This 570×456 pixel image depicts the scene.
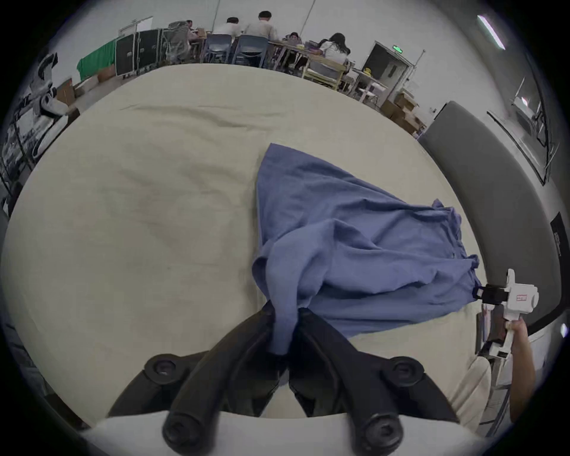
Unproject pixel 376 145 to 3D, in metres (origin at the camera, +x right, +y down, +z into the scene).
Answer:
(0.293, -0.266, 0.447)

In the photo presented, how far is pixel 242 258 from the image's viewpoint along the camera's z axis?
0.566 feet

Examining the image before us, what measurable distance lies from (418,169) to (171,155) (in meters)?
0.774

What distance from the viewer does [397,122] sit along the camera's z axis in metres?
3.590

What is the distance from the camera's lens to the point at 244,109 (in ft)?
1.076

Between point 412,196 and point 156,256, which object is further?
point 412,196

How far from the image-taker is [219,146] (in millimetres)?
241

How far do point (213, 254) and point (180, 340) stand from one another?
3.73 inches

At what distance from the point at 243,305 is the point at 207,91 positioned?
21.55 inches

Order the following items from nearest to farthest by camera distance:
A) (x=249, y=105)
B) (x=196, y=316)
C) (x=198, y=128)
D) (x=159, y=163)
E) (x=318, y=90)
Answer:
(x=196, y=316) → (x=159, y=163) → (x=198, y=128) → (x=249, y=105) → (x=318, y=90)

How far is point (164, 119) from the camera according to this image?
246 millimetres

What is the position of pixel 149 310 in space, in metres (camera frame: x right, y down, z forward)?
(-0.131, 0.079, 0.116)

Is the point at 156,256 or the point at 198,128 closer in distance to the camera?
the point at 156,256

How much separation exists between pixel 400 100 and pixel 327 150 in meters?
6.137

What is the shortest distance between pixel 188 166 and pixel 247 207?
110 millimetres

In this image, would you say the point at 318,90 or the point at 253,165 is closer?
the point at 253,165

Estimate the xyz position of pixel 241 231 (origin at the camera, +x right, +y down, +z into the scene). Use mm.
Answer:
(-50, 3, 187)

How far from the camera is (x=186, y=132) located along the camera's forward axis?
23.8cm

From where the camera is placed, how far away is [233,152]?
0.792 ft

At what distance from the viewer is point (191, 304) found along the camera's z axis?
0.442 feet

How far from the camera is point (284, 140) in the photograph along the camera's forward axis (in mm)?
294

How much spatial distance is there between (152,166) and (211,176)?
99mm

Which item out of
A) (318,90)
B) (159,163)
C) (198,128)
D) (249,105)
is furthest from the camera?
(318,90)
